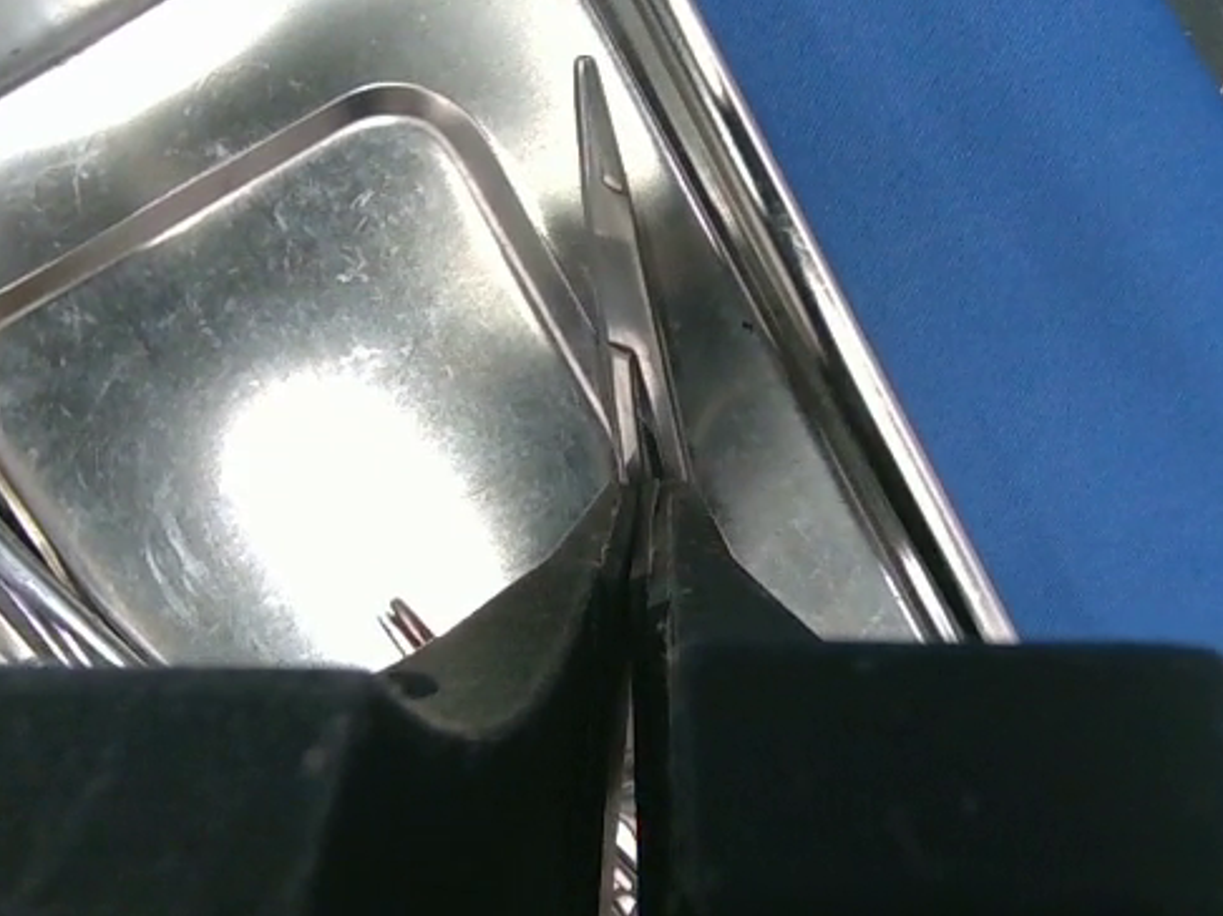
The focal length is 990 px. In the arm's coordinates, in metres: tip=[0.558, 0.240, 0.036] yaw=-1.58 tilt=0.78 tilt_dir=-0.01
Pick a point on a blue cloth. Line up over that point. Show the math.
Blue cloth: at (1176, 446)
Where the gripper would land: (640, 489)
Gap right in the image ~ 0.085 m
Gap up in the image ~ 0.007 m
Image right, in the arm's axes = (cos(yaw), sin(yaw)) = (cos(-1.58), sin(-1.58)) = (-0.009, -1.000)
Image up, in the arm's axes = (-sin(yaw), cos(yaw)) = (1.000, -0.009)
Move = gap right * image right + gap up * image up = 0.085 * (-0.009, -1.000) + 0.007 * (1.000, -0.009) = (0.006, -0.085) m
Target = tip + move = (0.558, 0.240) + (0.006, -0.085) = (0.564, 0.155) m
Length of the move = sqrt(0.006**2 + (-0.085)**2) = 0.085 m
Lined up to begin with (within 0.02 m)? 0.085 >= 0.02, so no
